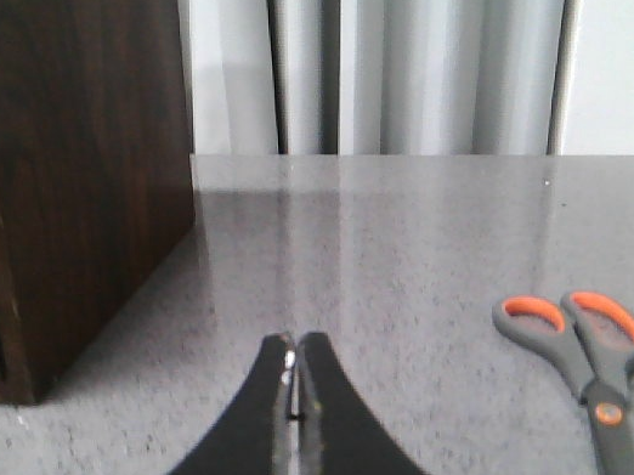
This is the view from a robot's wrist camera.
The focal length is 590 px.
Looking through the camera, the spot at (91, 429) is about 27.5 centimetres away.
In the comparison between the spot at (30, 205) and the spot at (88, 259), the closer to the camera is the spot at (30, 205).
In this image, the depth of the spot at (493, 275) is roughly 42.6 centimetres.
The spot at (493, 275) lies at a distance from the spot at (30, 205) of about 30.2 centimetres.
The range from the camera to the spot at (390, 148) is 77.3 centimetres.
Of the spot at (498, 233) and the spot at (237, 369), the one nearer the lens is the spot at (237, 369).
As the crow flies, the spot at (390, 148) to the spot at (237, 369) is 51.0 centimetres.
